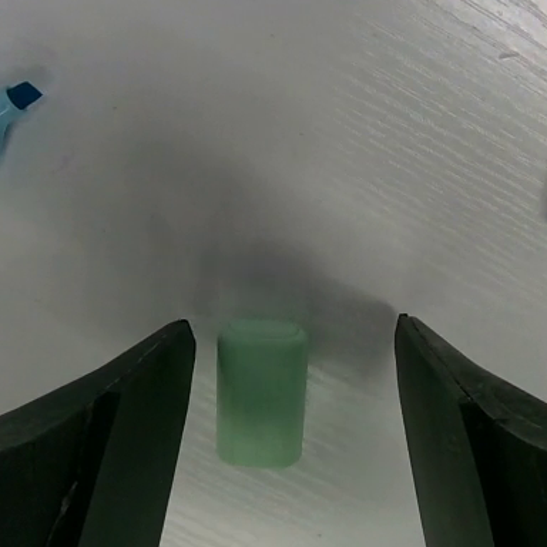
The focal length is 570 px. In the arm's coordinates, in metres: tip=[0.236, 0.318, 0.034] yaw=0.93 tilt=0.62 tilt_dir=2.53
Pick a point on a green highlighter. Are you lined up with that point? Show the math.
Green highlighter: pixel (261, 389)
Spot straight below the gripper: (293, 331)
Gap right in the image ≈ -0.008 m
Gap up in the image ≈ -0.012 m
Image right, in the arm's axes = (cos(yaw), sin(yaw)) = (cos(0.93), sin(0.93)) = (0.598, 0.802)
Image up, in the arm's axes = (-sin(yaw), cos(yaw)) = (-0.802, 0.598)
Move = gap right × image right + gap up × image up = -0.008 × (0.598, 0.802) + (-0.012) × (-0.802, 0.598) = (0.005, -0.014) m
Target = tip + move = (0.236, 0.318) + (0.005, -0.014) = (0.241, 0.304) m
Length of the move = √(0.005² + (-0.014)²) = 0.015 m
Lined up (within 0.02 m)? 0.015 < 0.02, so yes
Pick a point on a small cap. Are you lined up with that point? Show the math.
Small cap: pixel (23, 94)
Spot straight below the gripper: (293, 331)
Gap right in the image ≈ -0.060 m
Gap up in the image ≈ 0.061 m
Image right, in the arm's axes = (cos(yaw), sin(yaw)) = (cos(0.93), sin(0.93)) = (0.598, 0.802)
Image up, in the arm's axes = (-sin(yaw), cos(yaw)) = (-0.802, 0.598)
Move = gap right × image right + gap up × image up = -0.060 × (0.598, 0.802) + 0.061 × (-0.802, 0.598) = (-0.085, -0.012) m
Target = tip + move = (0.236, 0.318) + (-0.085, -0.012) = (0.151, 0.306) m
Length of the move = √((-0.085)² + (-0.012)²) = 0.086 m
Lined up (within 0.02 m)? 0.086 ≥ 0.02, so no
